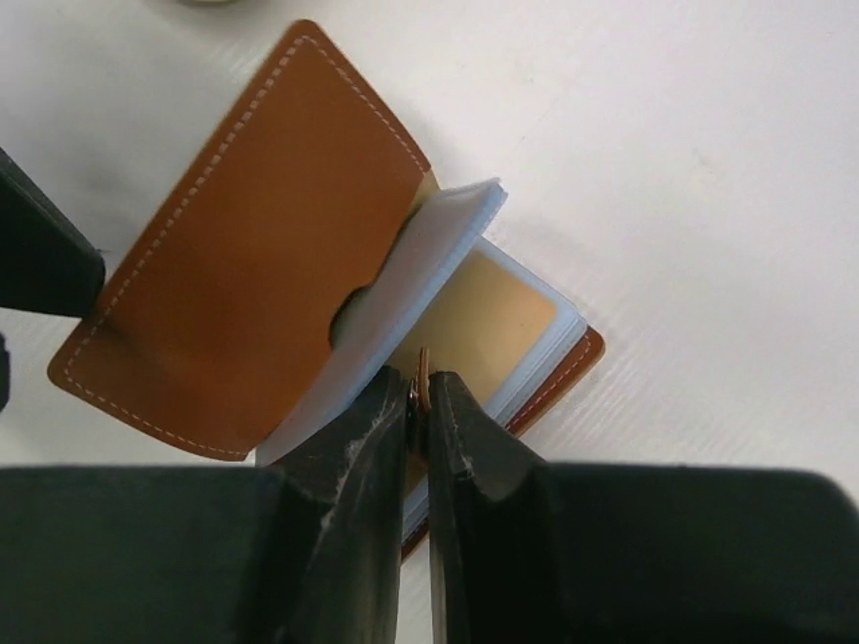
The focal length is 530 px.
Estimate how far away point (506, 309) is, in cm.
15.4
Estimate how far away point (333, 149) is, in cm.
13.1
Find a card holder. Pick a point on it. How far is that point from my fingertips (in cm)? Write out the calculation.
Where the fingertips would meet: at (418, 385), depth: about 14.9 cm
Card holder: at (201, 345), depth: about 13.3 cm
Ahead = object depth - fingertip depth = 13.3 - 14.9 = -1.6 cm
Right of the fingertips: about -5.5 cm
Down from the fingertips: about -1.2 cm
Distance = sqrt(ahead^2 + right^2 + down^2) = sqrt((-1.6)^2 + (-5.5)^2 + (-1.2)^2) = 5.9 cm
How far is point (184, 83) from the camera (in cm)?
18.6
